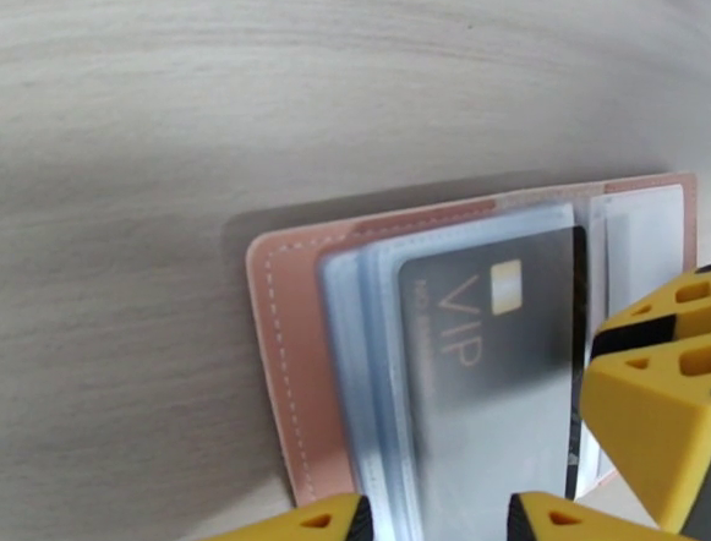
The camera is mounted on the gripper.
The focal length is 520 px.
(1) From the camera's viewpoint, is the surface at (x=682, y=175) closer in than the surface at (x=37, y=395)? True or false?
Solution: false
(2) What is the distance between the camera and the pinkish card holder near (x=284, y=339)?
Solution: 0.097 m
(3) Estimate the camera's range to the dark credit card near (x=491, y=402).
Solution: 0.114 m
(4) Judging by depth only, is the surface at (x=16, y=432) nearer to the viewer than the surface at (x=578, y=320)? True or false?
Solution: true
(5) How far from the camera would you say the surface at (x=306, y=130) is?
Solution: 0.099 m
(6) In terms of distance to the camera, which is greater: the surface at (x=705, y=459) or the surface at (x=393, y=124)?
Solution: the surface at (x=393, y=124)
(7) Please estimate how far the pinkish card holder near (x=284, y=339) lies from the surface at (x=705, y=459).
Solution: 0.083 m
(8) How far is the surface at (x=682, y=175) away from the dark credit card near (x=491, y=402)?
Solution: 0.112 m
